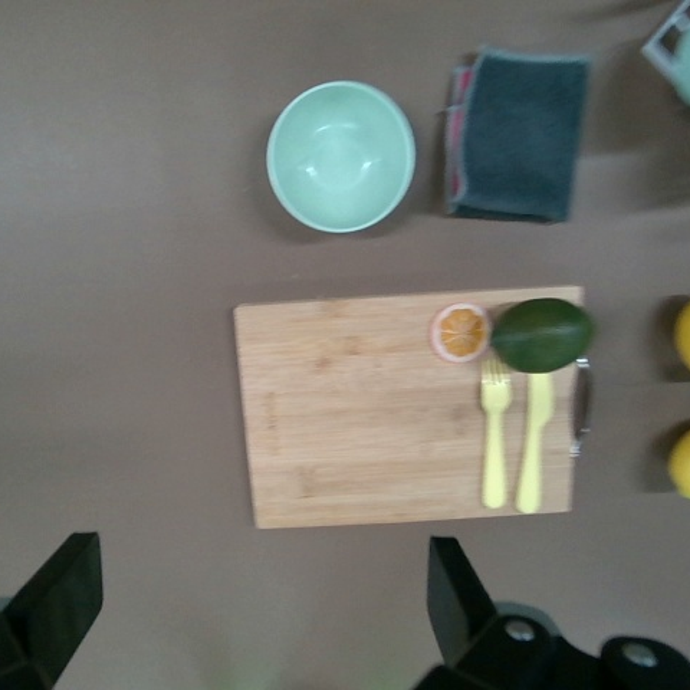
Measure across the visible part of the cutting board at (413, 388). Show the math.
Actual size ≈ 23.8 cm
Edge pixels: (408, 294), (422, 520)
Size in pixels = √((422 − 408)² + (520 − 294)²) = 226 px
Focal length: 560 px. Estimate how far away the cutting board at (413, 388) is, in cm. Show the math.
Depth = focal length × actual size / size in pixels = 560 × 23.8 / 226 = 59.0 cm
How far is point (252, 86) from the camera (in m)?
0.501
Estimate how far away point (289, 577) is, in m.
0.615
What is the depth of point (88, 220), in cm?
53.1
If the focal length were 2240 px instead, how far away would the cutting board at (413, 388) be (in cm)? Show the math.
Depth = focal length × actual size / size in pixels = 2240 × 23.8 / 226 = 235.9 cm
